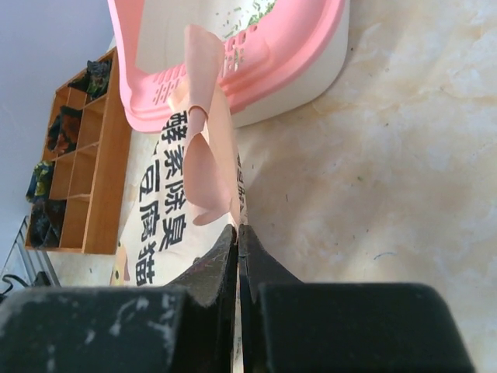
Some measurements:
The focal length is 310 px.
The z-distance from the camera to the litter box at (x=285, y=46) is 8.7 inches.
Aligning the TCP with the litter box requires a shift to the right.
